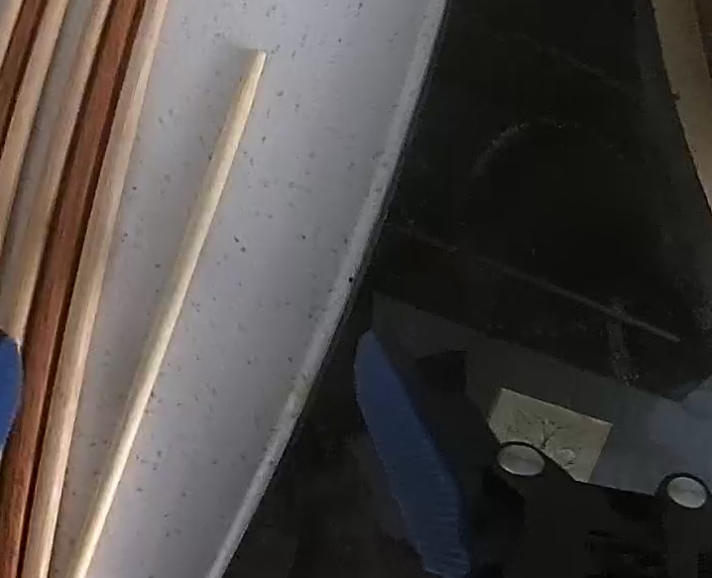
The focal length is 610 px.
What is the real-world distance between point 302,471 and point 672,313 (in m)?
0.112

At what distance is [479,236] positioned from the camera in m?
0.155

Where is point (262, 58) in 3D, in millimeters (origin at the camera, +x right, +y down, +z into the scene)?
(-23, -60, 151)

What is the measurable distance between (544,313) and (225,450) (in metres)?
0.091

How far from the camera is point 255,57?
5.95 inches

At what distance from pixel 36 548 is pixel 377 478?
0.324 ft

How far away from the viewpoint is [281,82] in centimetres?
15.3

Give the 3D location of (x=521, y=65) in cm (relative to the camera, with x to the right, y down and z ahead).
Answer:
(4.7, -5.7, 15.4)

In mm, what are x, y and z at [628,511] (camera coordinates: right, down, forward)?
(42, 33, 81)

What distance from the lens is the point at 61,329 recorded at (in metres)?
0.149

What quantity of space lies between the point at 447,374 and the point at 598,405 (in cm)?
4.7

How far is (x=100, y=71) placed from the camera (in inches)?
5.71

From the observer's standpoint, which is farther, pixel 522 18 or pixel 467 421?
pixel 522 18

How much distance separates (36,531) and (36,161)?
0.107 metres

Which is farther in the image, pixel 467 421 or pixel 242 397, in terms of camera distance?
pixel 242 397

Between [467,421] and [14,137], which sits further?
[14,137]

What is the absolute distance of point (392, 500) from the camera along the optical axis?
0.521ft

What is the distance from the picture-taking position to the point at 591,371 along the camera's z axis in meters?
0.161

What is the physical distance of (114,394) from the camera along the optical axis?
15.2cm

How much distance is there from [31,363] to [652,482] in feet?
0.602

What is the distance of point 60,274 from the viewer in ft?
0.481
